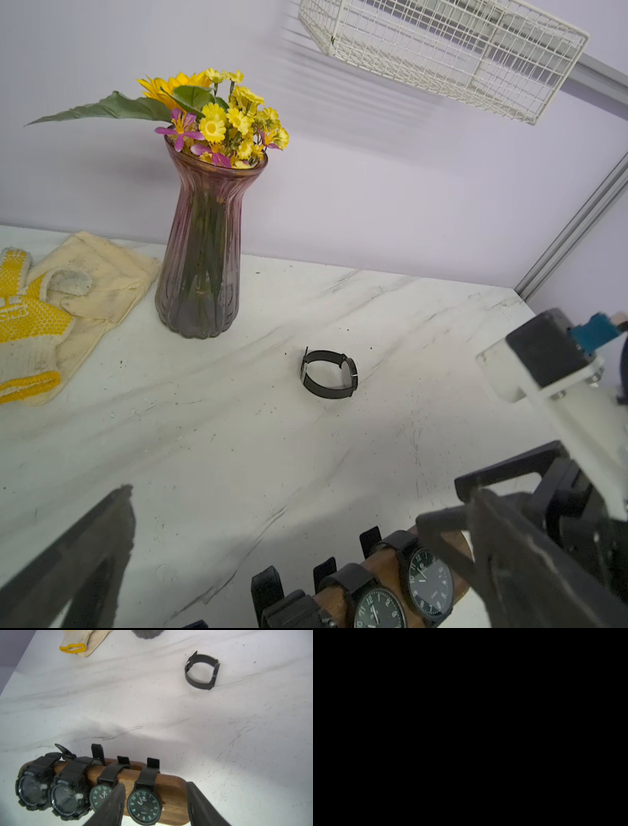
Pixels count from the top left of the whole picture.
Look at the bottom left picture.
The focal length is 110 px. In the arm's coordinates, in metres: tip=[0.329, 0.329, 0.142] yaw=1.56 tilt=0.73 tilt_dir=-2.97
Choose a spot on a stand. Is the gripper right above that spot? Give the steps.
Stand: at (170, 783)
Spot straight below the gripper: (159, 780)
Gap right in the image ≈ 0.012 m
Gap up in the image ≈ -0.003 m
Image right, in the arm's axes = (cos(yaw), sin(yaw)) = (cos(1.56), sin(1.56)) = (0.011, 1.000)
Image up, in the arm's axes = (-sin(yaw), cos(yaw)) = (-1.000, 0.011)
Move = gap right * image right + gap up * image up = 0.012 * (0.011, 1.000) + (-0.003) * (-1.000, 0.011) = (0.003, 0.012) m
Target = tip + move = (0.329, 0.329) + (0.003, 0.012) = (0.332, 0.341) m
Length of the move = sqrt(0.003^2 + 0.012^2) = 0.012 m
Lined up (within 0.02 m)? 0.012 < 0.02, so yes
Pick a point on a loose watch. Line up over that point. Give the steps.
Loose watch: at (201, 671)
Spot straight below the gripper: (159, 780)
Gap right in the image ≈ 0.083 m
Gap up in the image ≈ 0.190 m
Image right, in the arm's axes = (cos(yaw), sin(yaw)) = (cos(1.56), sin(1.56)) = (0.011, 1.000)
Image up, in the arm's axes = (-sin(yaw), cos(yaw)) = (-1.000, 0.011)
Move = gap right * image right + gap up * image up = 0.083 * (0.011, 1.000) + 0.190 * (-1.000, 0.011) = (-0.189, 0.085) m
Target = tip + move = (0.329, 0.329) + (-0.189, 0.085) = (0.140, 0.414) m
Length of the move = sqrt((-0.189)^2 + 0.085^2) = 0.207 m
Lined up before moving (within 0.02 m)? 0.207 >= 0.02, so no
